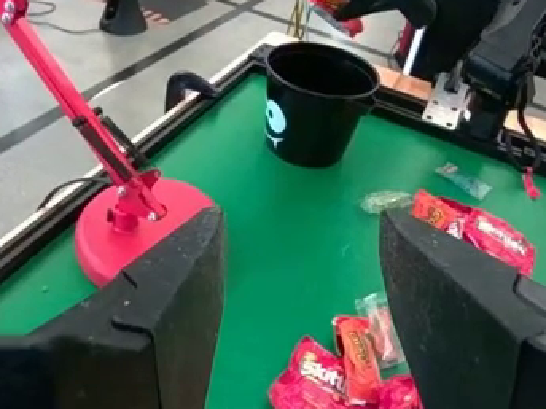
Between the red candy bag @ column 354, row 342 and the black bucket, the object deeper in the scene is the black bucket.
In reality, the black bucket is 13 centimetres wide.
